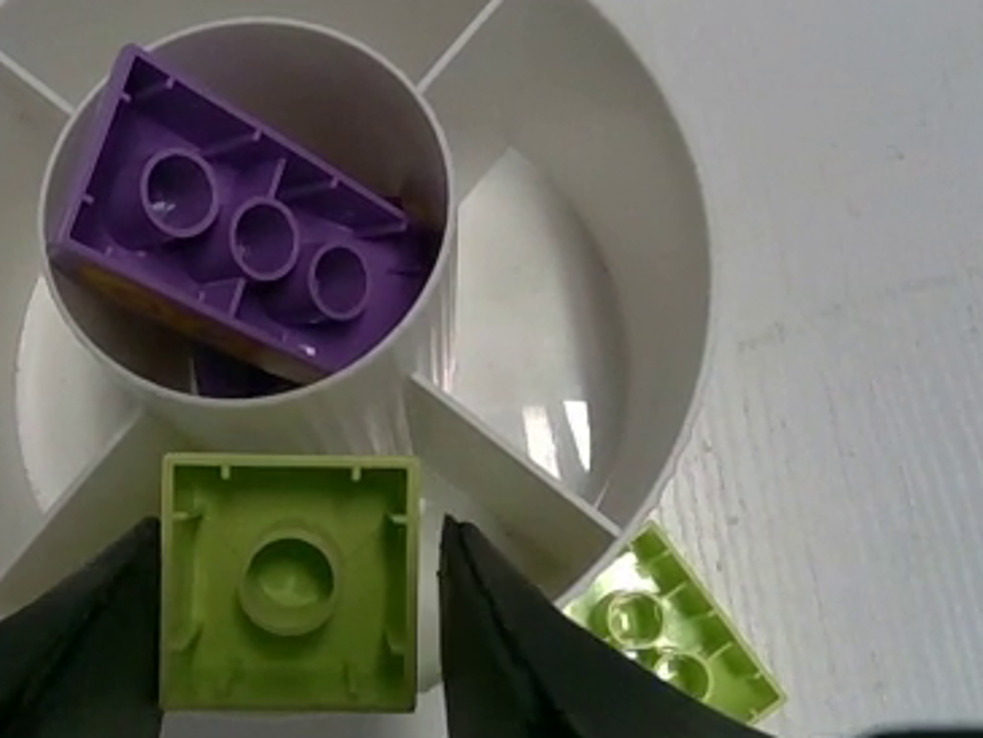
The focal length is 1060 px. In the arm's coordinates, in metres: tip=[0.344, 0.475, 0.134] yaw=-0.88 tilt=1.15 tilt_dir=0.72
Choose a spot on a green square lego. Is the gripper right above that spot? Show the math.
Green square lego: at (286, 548)
Going straight down, the gripper lands at: (306, 545)
Offset right in the image ~ -0.001 m
Offset up in the image ~ -0.002 m
Image right, in the arm's axes = (cos(yaw), sin(yaw)) = (cos(-0.88), sin(-0.88)) = (0.637, -0.771)
Image up, in the arm's axes = (-sin(yaw), cos(yaw)) = (0.771, 0.637)
Move = offset right * image right + offset up * image up = -0.001 * (0.637, -0.771) + (-0.002) * (0.771, 0.637) = (-0.002, -0.001) m
Target = tip + move = (0.344, 0.475) + (-0.002, -0.001) = (0.342, 0.474) m
Distance to move = sqrt((-0.002)**2 + (-0.001)**2) = 0.002 m
Lined up (within 0.02 m)? 0.002 < 0.02, so yes
